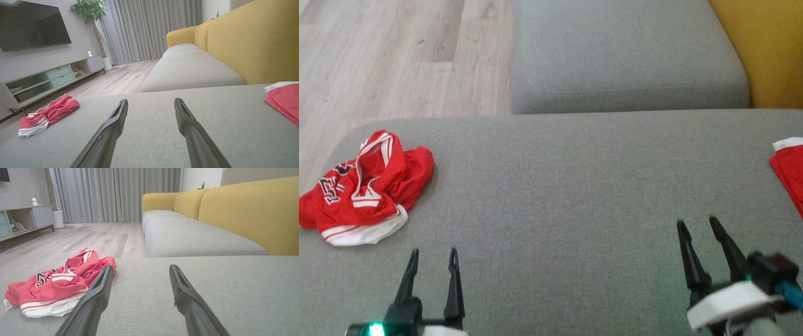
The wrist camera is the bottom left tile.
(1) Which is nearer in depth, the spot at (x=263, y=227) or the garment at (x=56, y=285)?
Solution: the garment at (x=56, y=285)
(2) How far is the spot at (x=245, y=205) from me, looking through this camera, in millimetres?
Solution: about 934 mm
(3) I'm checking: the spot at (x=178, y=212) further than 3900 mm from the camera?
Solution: no
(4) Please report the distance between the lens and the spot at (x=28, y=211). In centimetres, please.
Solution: about 204.3 cm
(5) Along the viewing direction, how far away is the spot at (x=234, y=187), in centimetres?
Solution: about 111.0 cm
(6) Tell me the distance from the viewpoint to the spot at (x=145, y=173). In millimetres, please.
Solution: about 3445 mm
